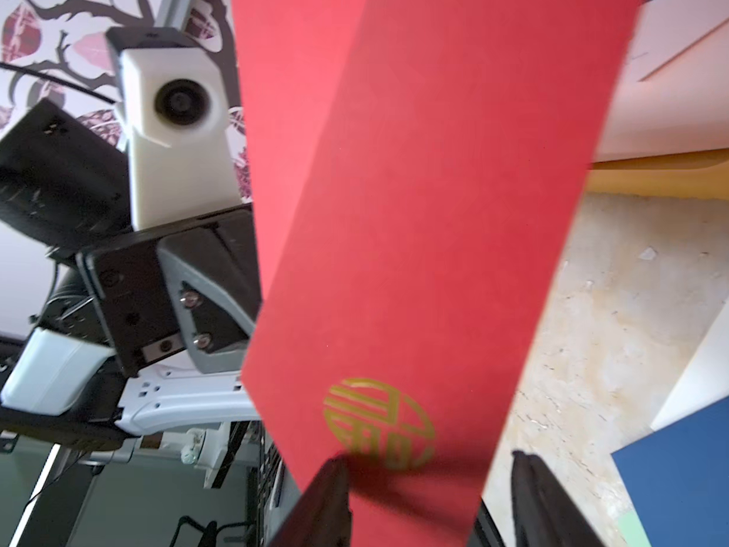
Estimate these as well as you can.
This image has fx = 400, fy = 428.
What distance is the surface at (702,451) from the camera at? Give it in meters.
About 0.217 meters
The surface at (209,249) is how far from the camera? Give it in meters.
About 0.194 meters
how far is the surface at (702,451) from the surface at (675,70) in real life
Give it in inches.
About 9.5 inches
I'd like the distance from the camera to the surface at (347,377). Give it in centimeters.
About 9.4 centimeters
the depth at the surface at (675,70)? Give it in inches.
About 9.6 inches
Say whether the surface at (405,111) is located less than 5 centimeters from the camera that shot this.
No
